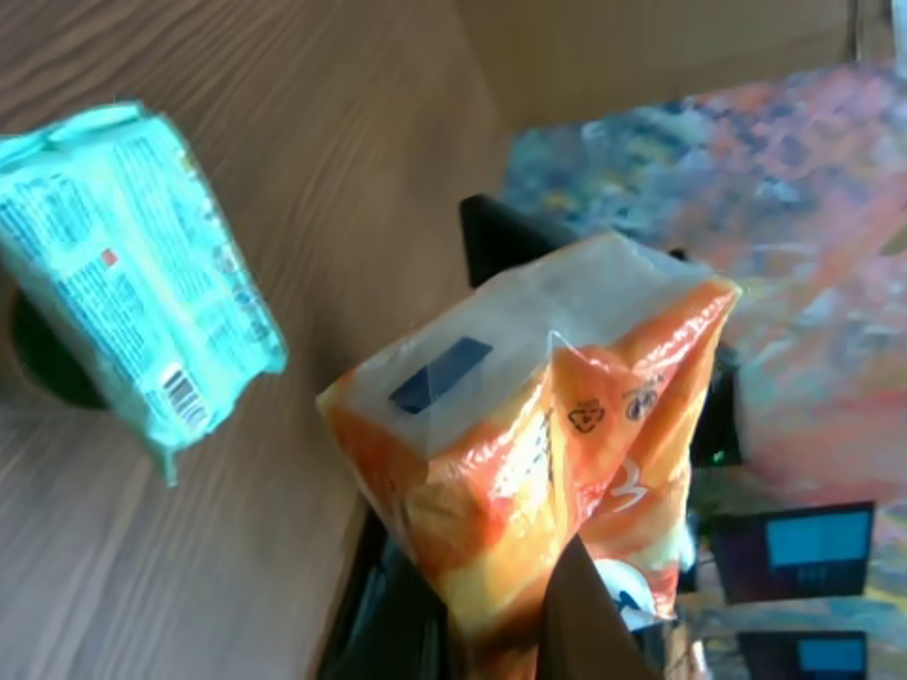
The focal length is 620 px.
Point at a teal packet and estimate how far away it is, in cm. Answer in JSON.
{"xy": [87, 197], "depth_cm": 19.3}
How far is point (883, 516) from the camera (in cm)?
123.6
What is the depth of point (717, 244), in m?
0.951
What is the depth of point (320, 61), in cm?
49.2
